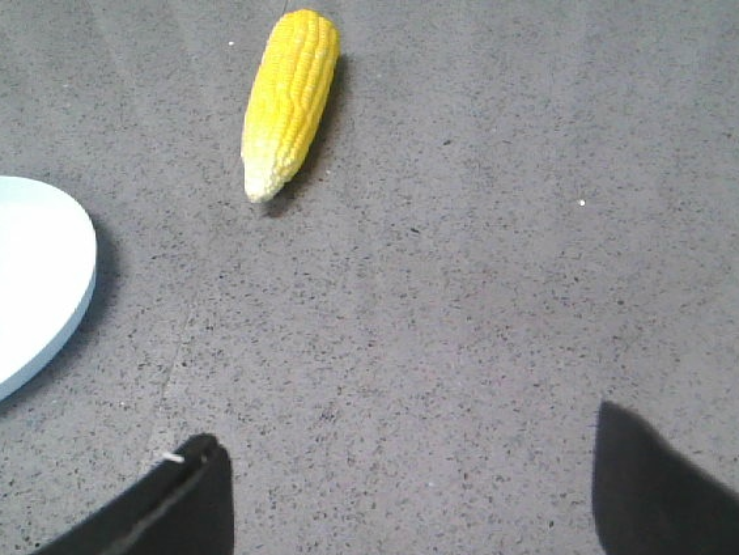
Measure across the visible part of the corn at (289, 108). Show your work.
Actual size ≈ 4.7 cm
Edge pixels: (249, 95), (319, 118)
Apparent size = √((319 − 249)² + (118 − 95)²) = 74 px
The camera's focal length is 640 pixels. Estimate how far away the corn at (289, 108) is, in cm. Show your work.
Depth = focal length × actual size ÷ apparent size = 640 × 4.7 ÷ 74 = 40.6 cm
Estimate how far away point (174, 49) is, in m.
0.535
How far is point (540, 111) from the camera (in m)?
0.463
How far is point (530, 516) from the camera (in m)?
0.277
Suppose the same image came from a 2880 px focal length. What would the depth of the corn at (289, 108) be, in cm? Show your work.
Depth = focal length × actual size ÷ apparent size = 2880 × 4.7 ÷ 74 = 182.9 cm
